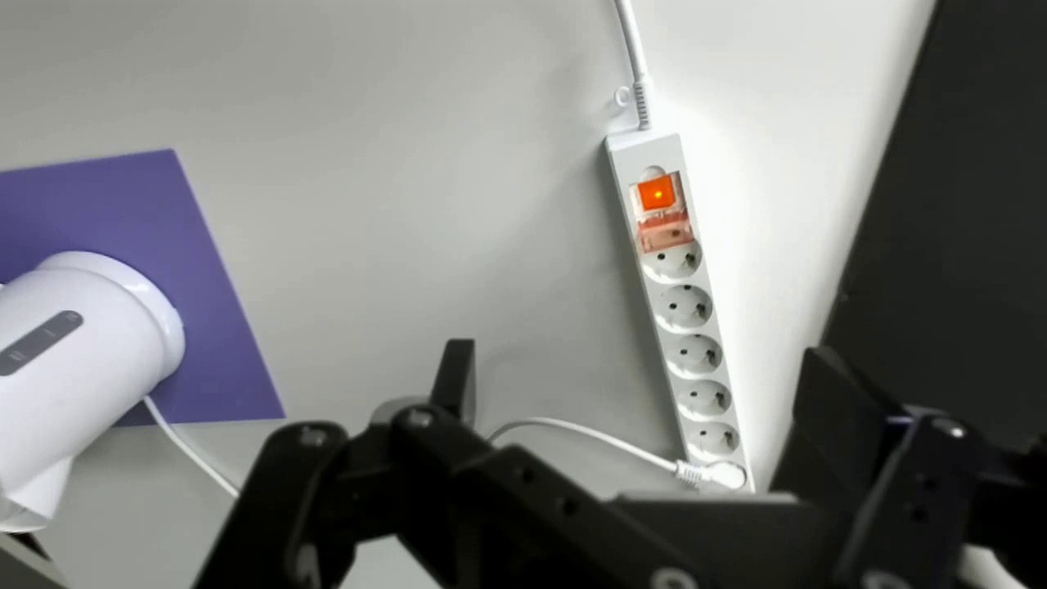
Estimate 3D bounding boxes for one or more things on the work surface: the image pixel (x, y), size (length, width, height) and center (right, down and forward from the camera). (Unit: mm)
1. white power strip: [649, 167]; [288, 47, 51]; [119, 15, 446] mm

